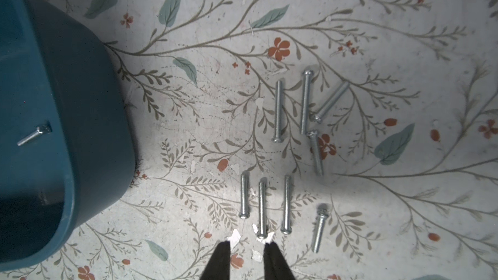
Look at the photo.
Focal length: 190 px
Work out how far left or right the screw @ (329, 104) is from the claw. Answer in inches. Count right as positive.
+2

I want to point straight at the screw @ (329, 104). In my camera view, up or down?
up

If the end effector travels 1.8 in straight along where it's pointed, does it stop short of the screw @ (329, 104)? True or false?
true

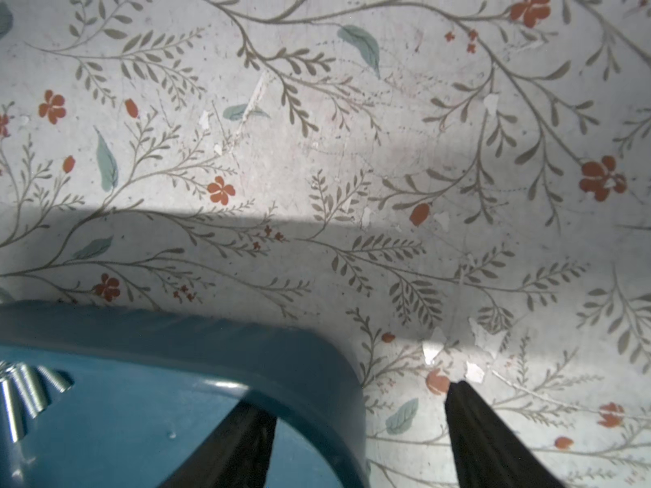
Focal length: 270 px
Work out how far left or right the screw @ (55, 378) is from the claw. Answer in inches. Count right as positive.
-7

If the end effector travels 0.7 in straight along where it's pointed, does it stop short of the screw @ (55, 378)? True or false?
true

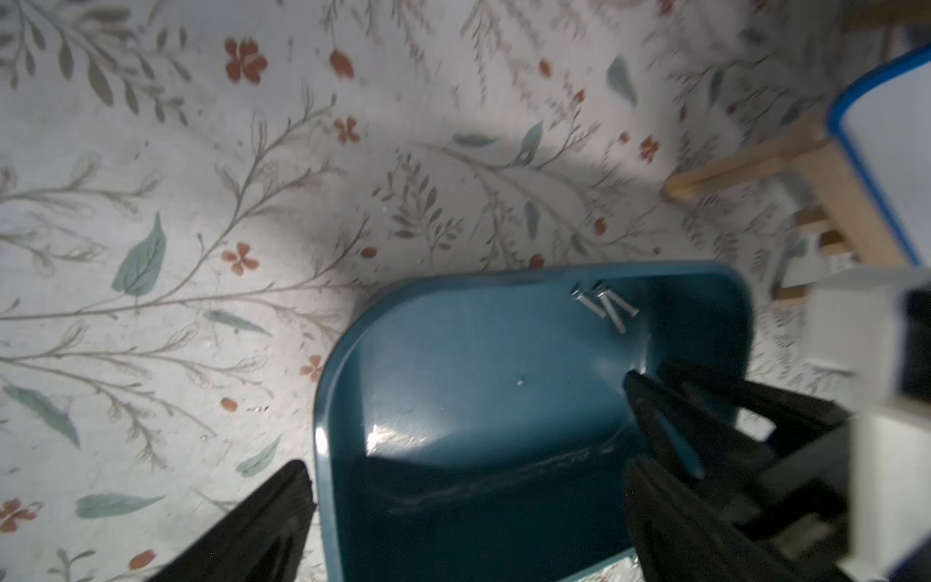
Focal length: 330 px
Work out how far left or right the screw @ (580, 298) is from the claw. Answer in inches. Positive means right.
+3

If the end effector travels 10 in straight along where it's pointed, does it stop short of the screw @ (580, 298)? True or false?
false

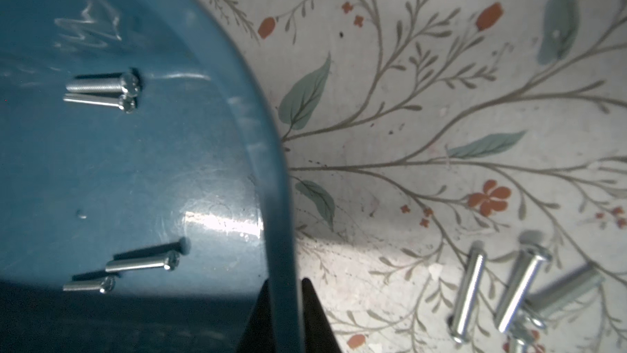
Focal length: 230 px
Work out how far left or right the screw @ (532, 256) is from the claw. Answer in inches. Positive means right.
+4

